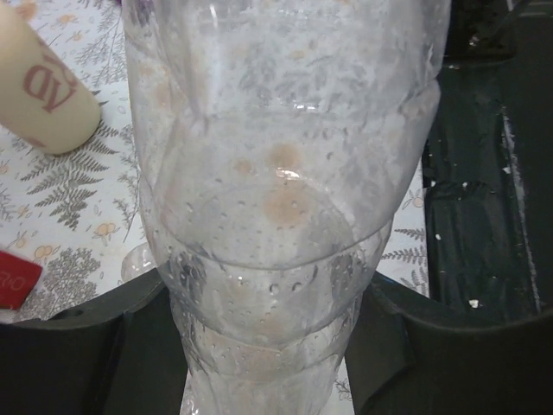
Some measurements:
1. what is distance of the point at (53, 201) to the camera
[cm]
31.6 centimeters
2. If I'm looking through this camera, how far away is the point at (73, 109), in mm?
303 millimeters
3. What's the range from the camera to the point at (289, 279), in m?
0.081 meters
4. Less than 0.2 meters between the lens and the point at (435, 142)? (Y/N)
N
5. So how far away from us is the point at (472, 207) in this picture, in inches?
10.4 inches
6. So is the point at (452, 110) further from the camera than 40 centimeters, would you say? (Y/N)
N
